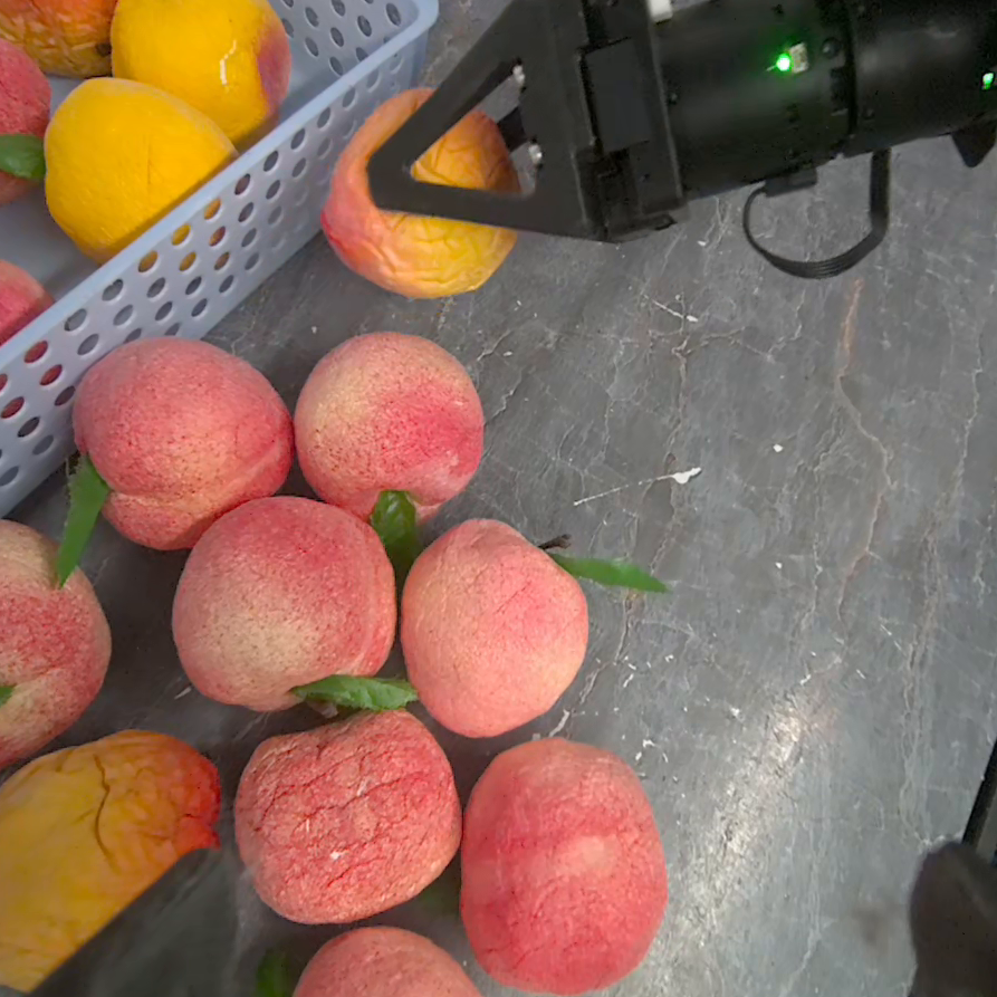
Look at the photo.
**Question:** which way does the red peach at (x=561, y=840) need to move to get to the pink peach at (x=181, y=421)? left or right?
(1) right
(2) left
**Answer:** 2

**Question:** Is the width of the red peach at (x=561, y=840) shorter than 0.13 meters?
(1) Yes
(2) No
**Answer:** 1

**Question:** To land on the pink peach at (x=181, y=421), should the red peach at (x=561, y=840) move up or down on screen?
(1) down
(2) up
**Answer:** 2

